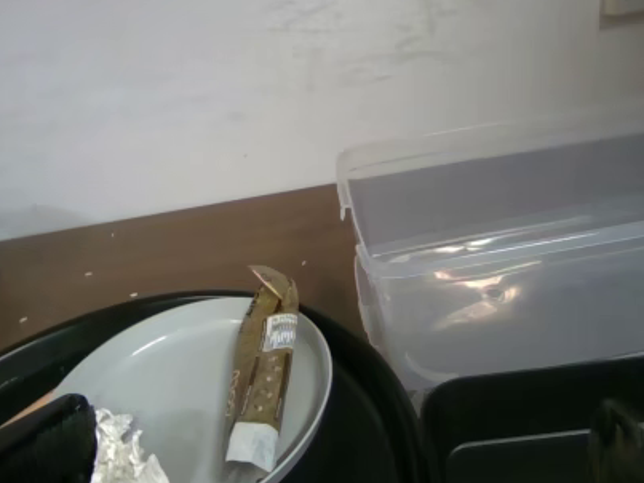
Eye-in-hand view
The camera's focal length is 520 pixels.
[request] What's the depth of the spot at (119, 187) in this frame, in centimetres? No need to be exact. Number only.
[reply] 63
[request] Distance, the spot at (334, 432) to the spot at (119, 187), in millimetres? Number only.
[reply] 444
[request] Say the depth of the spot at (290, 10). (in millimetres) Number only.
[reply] 541
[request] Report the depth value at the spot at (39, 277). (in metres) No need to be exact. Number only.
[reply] 0.55
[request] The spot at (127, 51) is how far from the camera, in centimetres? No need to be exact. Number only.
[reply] 55
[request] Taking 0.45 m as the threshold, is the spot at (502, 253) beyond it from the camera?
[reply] no
